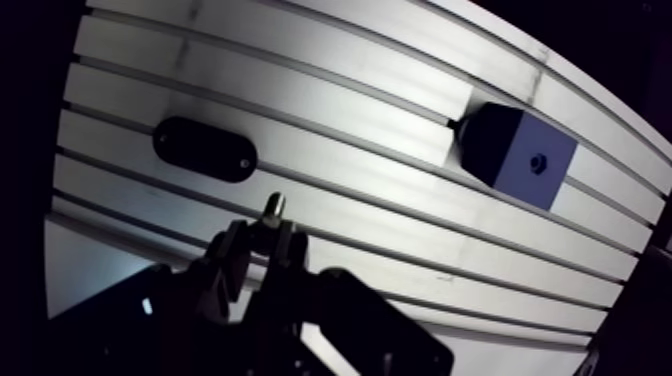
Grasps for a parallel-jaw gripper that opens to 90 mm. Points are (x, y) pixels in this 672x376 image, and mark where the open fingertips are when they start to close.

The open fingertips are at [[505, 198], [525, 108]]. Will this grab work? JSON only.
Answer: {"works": true}

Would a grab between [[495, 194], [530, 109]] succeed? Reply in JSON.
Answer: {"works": true}

